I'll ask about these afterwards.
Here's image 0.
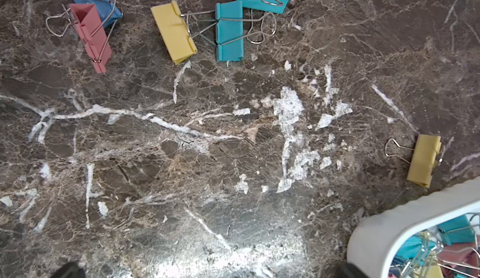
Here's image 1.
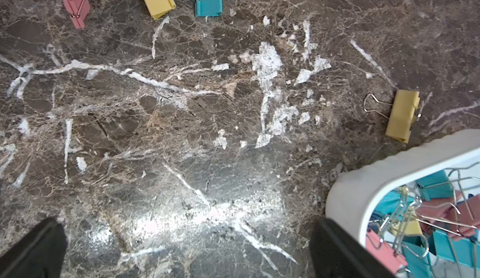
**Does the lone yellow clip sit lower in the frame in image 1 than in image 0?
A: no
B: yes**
A: no

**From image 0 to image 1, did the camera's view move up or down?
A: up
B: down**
B: down

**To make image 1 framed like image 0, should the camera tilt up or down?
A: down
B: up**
B: up

